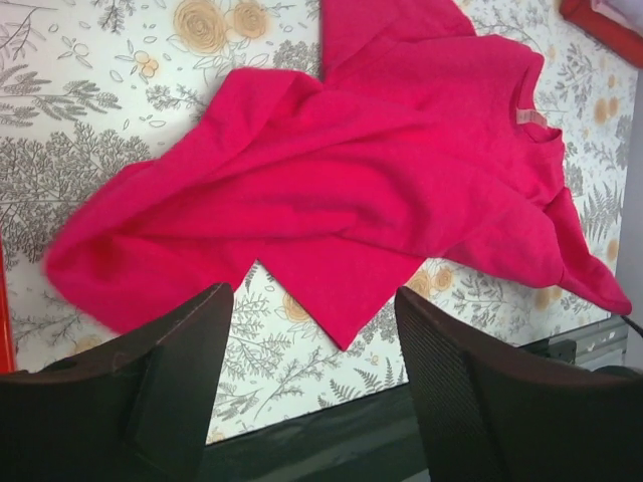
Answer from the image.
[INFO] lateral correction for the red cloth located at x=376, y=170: Right.
